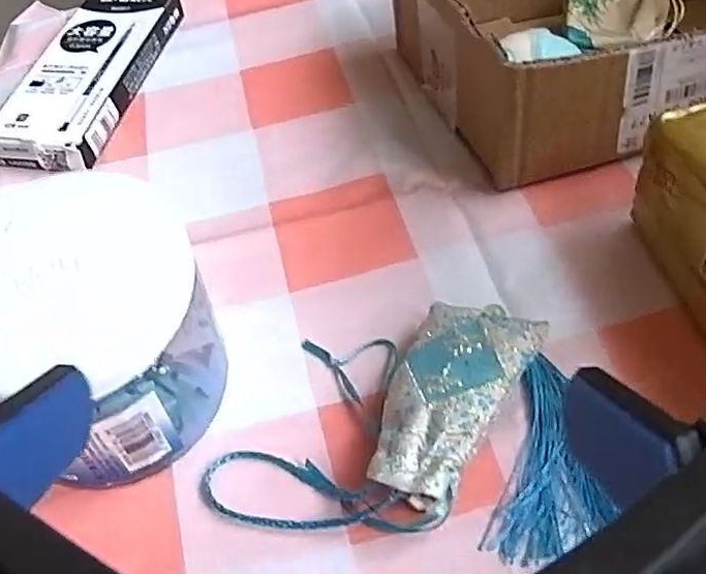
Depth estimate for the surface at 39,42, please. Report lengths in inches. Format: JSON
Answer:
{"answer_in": 18.8}
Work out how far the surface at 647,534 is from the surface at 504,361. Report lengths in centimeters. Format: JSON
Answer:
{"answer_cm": 19.0}
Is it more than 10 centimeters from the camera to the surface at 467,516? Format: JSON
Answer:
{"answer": true}
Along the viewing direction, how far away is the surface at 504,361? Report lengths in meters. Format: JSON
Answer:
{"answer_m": 0.262}
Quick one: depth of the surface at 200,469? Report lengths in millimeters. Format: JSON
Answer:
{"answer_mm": 278}
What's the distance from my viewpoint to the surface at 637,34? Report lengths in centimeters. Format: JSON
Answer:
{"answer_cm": 38.3}
